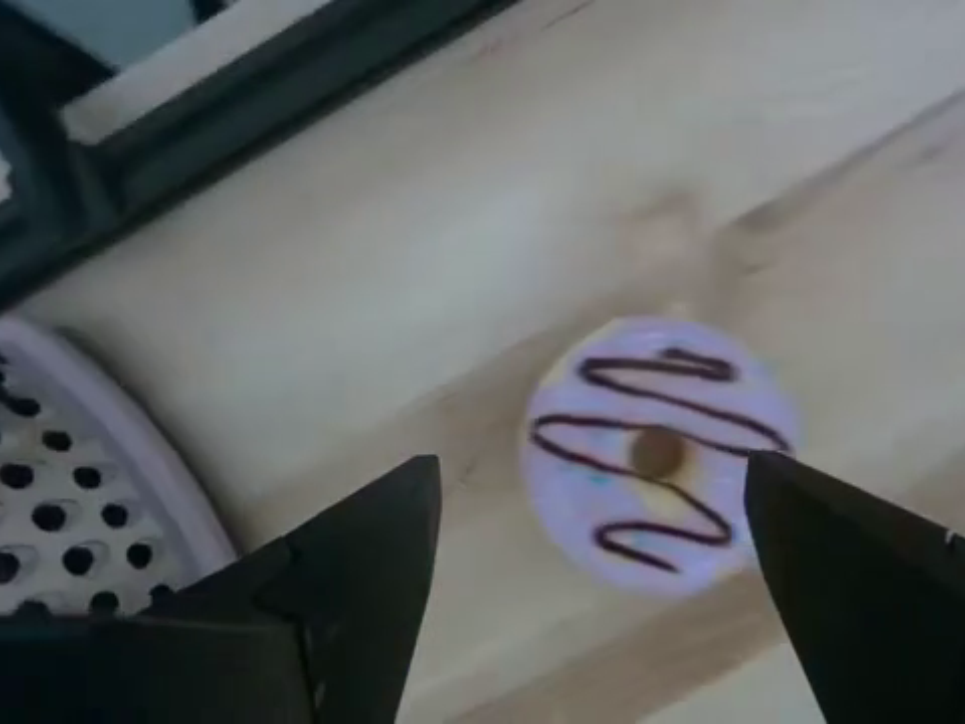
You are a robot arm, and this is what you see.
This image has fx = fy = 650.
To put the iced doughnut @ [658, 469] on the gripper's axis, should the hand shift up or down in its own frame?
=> down
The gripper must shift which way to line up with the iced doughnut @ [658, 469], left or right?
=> right
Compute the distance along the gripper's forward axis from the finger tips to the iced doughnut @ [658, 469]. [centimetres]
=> 6.8
